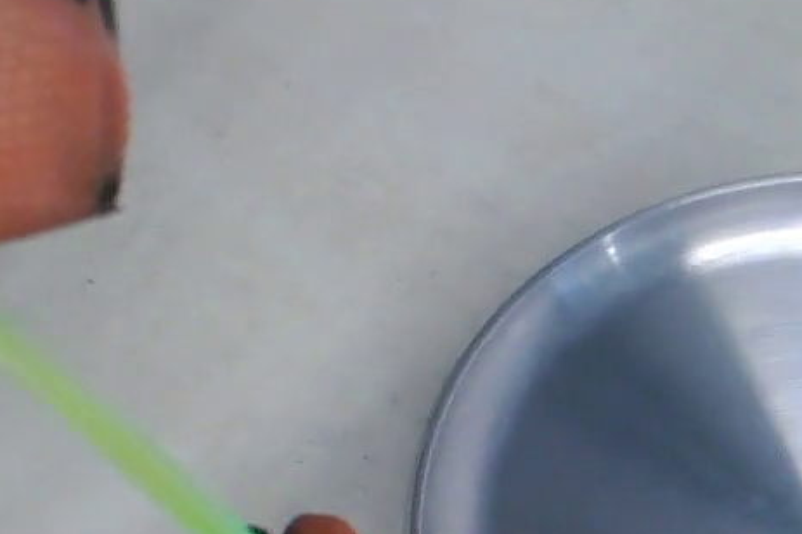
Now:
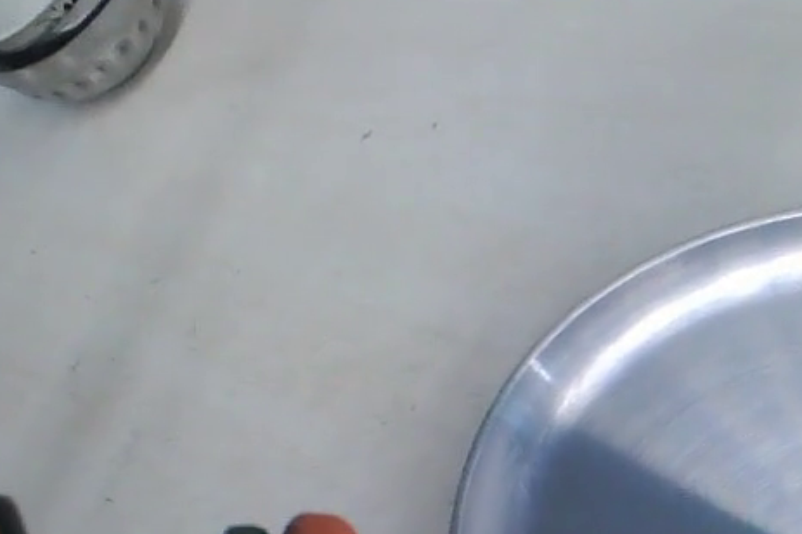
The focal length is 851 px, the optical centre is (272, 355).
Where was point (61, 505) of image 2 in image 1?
[37, 268]
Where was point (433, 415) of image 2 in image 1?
[455, 282]
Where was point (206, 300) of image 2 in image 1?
[246, 100]
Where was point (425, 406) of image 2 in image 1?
[448, 271]
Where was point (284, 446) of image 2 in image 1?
[290, 272]
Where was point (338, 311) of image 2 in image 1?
[385, 149]
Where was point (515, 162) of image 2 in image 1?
[620, 44]
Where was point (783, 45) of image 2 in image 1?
out of view
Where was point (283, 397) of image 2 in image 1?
[301, 223]
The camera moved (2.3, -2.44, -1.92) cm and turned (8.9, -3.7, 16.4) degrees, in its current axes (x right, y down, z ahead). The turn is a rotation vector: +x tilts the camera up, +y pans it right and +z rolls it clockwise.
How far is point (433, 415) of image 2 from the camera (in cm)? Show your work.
Match in image 1: (455, 282)
Lens distortion: small
Without the rotation = (455, 282) rotated by (-8.9, 3.7, -16.4) degrees = (502, 355)
Shift in x = 502 - 433 = 69 px
Pixels from centre = 502 - 272 = 230 px
Depth = (focal length * move right - pixels from centre * move ahead) / shift = (851 * 2.3 - 230 * (-1.92)) / 69 = (1957.3 - (-441.6)) / 69 = 2398.9 / 69 = 34.8 cm
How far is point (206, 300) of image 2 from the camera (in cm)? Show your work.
Match in image 1: (246, 100)
Lens distortion: small
Without the rotation = (246, 100) rotated by (-8.9, 3.7, -16.4) degrees = (250, 247)
Shift in y = 247 - 300 = -53 px
Pixels from centre = 247 - 355 = -108 px
Depth = (focal length * move down - pixels from centre * move ahead) / shift = (851 * (-2.44) - (-108) * (-1.92)) / (-53) = (-2076.44 - 207.36) / (-53) = -2283.8 / (-53) = 43.1 cm
